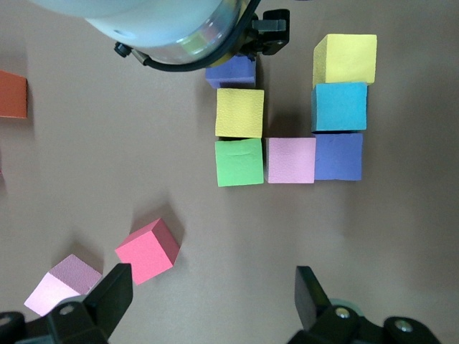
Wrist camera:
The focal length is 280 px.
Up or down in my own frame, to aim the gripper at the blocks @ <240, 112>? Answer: up
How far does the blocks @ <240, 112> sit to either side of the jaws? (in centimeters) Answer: right: 2.1 cm
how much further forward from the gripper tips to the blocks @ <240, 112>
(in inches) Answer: 7.8 in
